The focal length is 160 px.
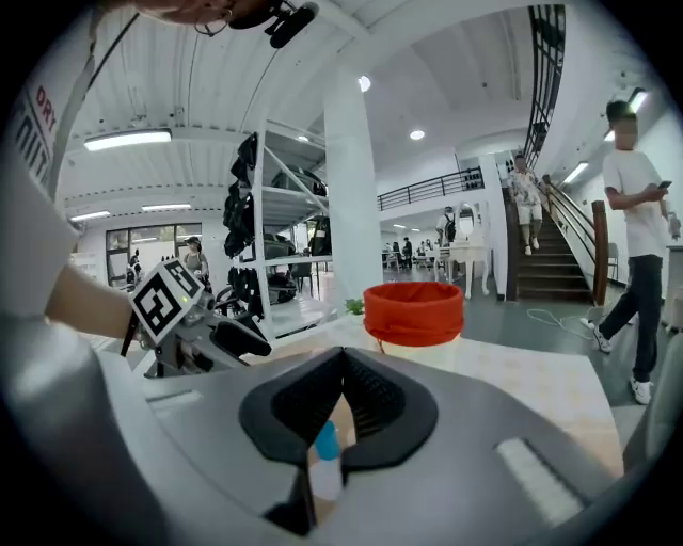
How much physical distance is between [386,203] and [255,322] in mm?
7268

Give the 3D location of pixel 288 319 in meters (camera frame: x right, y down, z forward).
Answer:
(-0.398, 0.359, 1.062)

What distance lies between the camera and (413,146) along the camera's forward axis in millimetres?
5444

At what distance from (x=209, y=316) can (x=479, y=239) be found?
303.4cm

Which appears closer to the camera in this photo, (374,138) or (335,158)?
(335,158)

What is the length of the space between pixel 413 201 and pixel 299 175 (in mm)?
6444

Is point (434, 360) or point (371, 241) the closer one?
point (434, 360)

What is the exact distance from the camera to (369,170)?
3.165ft

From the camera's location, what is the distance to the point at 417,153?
5.722 m

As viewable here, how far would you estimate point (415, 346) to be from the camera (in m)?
0.209

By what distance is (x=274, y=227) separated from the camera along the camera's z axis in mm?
1853

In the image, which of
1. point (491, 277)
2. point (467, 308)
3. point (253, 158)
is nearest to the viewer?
point (253, 158)

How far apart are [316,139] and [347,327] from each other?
1278 mm

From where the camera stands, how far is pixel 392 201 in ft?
22.199

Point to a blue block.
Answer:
(326, 440)

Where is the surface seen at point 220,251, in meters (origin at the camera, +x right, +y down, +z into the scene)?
(-3.781, -0.511, 4.143)

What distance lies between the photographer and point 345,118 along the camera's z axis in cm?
85.2

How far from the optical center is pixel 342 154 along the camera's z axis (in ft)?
2.912
